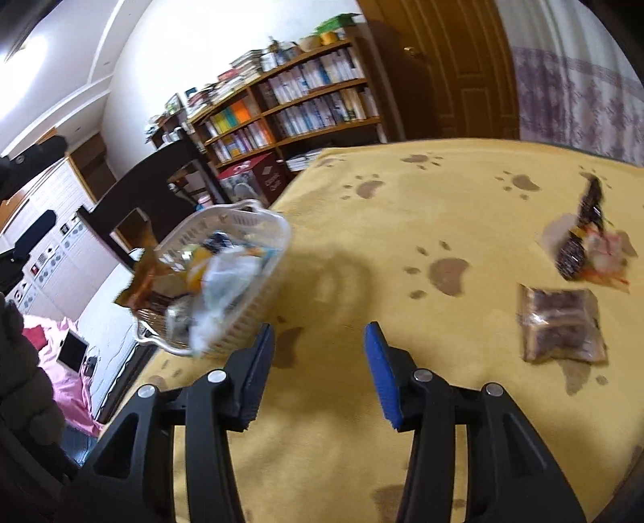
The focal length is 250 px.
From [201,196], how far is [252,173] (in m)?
1.464

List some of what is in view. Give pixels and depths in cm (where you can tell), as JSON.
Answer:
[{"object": "yellow cloth", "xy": [403, 225], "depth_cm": 25.8}, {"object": "brown packet", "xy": [562, 326]}]

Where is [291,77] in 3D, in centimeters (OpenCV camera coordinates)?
(-18.5, -120.3, 125.3)

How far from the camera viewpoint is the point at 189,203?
628 mm

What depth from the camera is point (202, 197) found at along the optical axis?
259.9 cm

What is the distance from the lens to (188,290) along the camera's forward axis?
206mm

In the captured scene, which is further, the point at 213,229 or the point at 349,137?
the point at 349,137

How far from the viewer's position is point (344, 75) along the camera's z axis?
1.129 m

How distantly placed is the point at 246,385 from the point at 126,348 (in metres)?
1.287

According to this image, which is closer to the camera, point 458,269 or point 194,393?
point 194,393

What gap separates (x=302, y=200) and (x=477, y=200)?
23.8 cm

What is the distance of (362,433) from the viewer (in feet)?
0.454

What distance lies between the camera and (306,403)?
166 millimetres

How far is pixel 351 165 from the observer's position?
38.5cm

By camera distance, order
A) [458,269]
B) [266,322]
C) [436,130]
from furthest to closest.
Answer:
[436,130] → [266,322] → [458,269]

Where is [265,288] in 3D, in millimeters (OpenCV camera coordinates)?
(-43, 19, 193)

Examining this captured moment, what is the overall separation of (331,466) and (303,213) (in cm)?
29.5

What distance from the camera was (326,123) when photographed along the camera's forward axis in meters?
1.438
